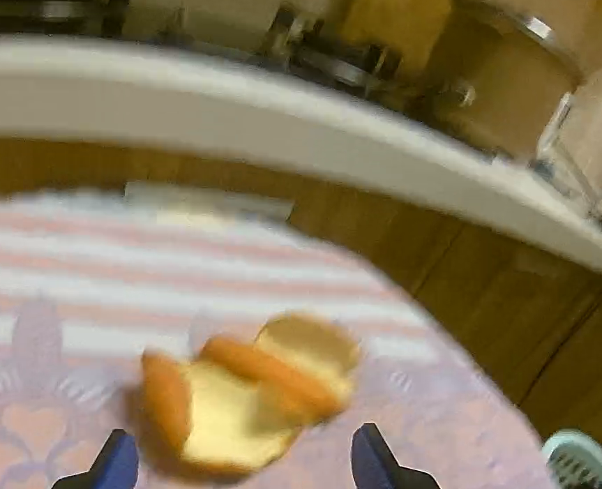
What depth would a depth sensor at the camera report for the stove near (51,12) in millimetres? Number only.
366
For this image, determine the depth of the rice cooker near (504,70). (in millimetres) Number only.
578
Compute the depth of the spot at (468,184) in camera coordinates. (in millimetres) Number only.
417
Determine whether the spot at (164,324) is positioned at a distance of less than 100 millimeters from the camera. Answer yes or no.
No.
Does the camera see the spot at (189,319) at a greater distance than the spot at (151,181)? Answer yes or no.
No.
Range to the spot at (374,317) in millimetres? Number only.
321
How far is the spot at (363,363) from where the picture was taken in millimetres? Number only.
276
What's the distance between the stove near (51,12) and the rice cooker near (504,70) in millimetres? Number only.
612
